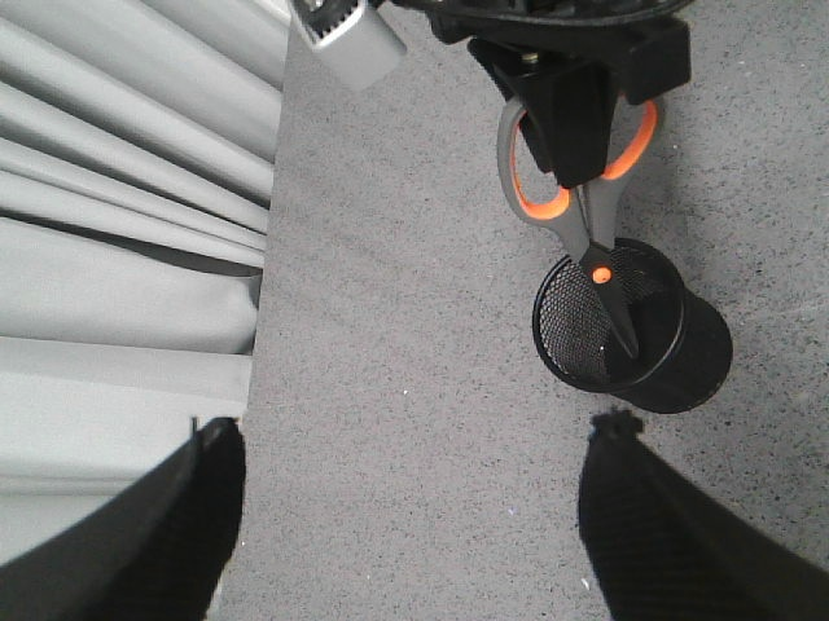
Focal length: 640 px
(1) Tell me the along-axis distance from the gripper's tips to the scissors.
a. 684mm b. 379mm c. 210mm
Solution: c
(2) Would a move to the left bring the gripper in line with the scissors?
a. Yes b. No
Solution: b
